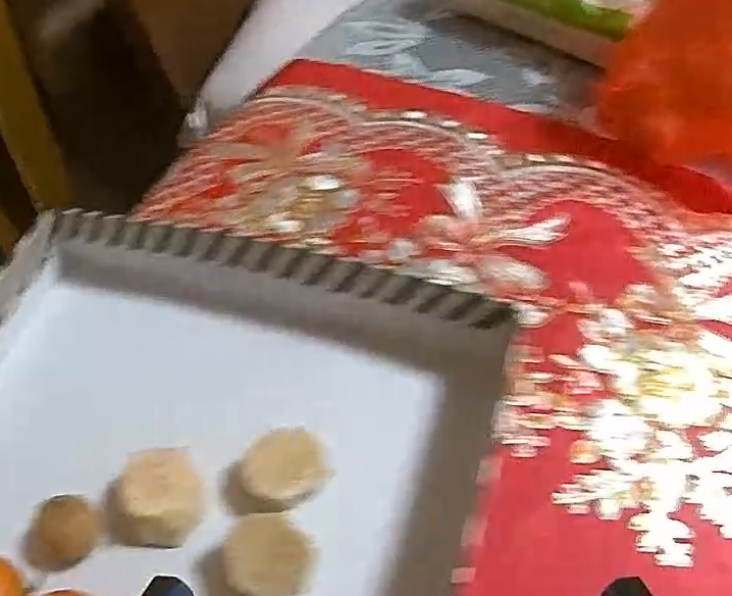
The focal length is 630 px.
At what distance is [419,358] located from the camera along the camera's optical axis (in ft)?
0.852

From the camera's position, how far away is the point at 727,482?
0.226m

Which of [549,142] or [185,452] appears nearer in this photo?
[185,452]

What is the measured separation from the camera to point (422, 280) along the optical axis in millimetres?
242

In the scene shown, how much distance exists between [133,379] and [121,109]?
27.03 inches

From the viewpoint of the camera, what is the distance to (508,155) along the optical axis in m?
0.354

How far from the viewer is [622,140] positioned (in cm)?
36.7

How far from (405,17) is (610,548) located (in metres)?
0.429

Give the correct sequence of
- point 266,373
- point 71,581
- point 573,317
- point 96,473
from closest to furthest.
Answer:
1. point 71,581
2. point 96,473
3. point 266,373
4. point 573,317

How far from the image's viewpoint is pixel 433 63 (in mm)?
433

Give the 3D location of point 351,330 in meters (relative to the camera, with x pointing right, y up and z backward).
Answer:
(-0.006, -0.014, -0.266)

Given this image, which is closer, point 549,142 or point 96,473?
point 96,473

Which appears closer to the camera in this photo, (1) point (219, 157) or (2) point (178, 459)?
(2) point (178, 459)

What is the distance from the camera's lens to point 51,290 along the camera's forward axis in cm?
28.8

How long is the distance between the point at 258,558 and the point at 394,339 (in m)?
0.109

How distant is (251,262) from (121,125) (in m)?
0.699

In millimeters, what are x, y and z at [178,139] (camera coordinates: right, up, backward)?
(-242, 213, -777)

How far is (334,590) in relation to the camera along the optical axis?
0.201 metres

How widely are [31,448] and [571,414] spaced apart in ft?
0.759

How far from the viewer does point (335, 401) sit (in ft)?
0.819

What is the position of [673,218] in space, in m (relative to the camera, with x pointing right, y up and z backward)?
(0.172, 0.051, -0.325)

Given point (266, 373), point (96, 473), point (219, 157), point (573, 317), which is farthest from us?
point (219, 157)

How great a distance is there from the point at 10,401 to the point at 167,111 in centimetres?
60.1
